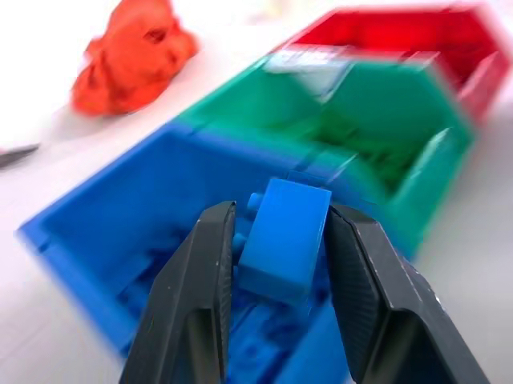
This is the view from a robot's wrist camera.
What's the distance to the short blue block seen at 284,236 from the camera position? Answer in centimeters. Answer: approximately 8.5 cm
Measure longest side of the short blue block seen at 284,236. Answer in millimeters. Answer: approximately 35 mm
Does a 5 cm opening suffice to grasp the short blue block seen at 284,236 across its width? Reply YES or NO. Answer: YES
